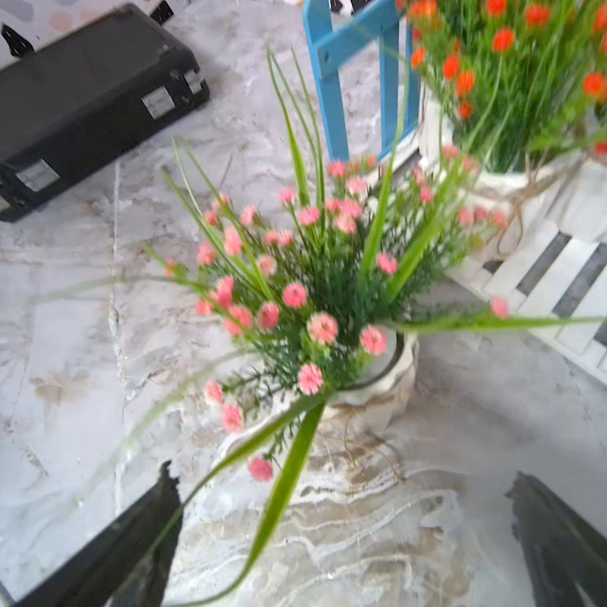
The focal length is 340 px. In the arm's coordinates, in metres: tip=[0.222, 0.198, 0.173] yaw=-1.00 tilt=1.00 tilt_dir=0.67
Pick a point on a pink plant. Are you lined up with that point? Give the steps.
Pink plant: pixel (310, 376)
Spot straight below the gripper: (382, 508)
Gap right in the picture ≈ -0.018 m
Gap up in the picture ≈ 0.037 m
Picture right, in the arm's axes = (cos(yaw), sin(yaw)) = (cos(-1.00), sin(-1.00)) = (0.540, -0.841)
Picture up, in the arm's axes = (-sin(yaw), cos(yaw)) = (0.841, 0.540)
Move = gap right × picture right + gap up × picture up = -0.018 × (0.540, -0.841) + 0.037 × (0.841, 0.540) = (0.021, 0.035) m
Target = tip + move = (0.222, 0.198) + (0.021, 0.035) = (0.243, 0.233) m
Length of the move = √(0.021² + 0.035²) = 0.041 m
Lined up (within 0.02 m)? 0.041 ≥ 0.02, so no
